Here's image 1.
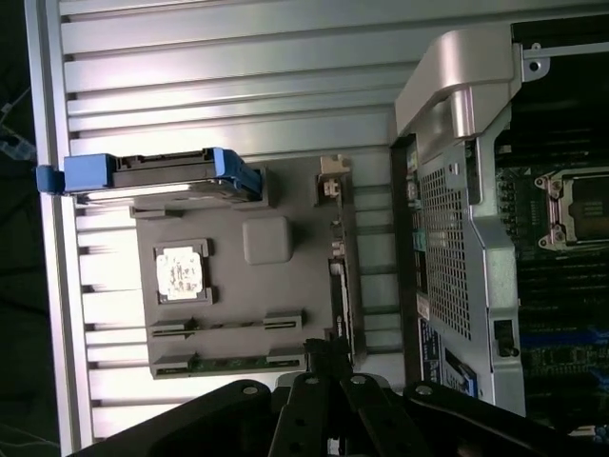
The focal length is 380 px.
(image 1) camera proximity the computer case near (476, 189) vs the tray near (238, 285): the computer case
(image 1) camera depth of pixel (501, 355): 19.9 cm
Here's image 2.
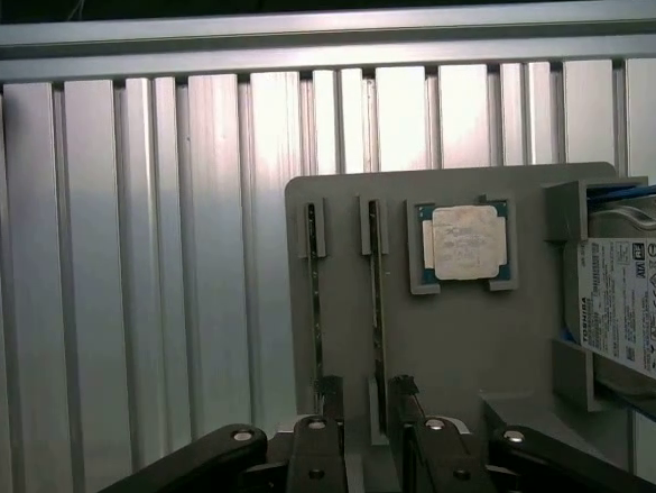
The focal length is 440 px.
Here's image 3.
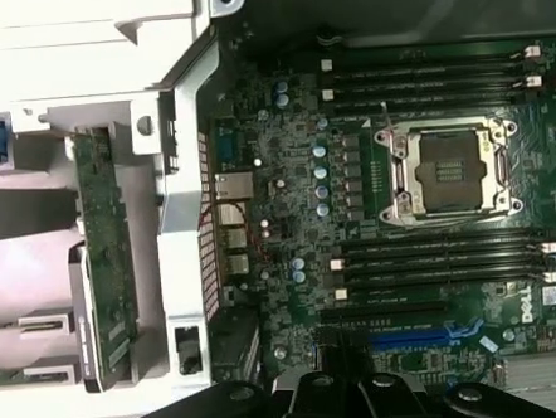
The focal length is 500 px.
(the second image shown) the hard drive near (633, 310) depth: 20.0 cm
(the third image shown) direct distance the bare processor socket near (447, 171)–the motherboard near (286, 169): 11.4 cm
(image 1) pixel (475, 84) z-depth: 20.0 cm
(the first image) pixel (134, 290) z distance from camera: 38.0 cm
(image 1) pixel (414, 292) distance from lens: 35.1 cm
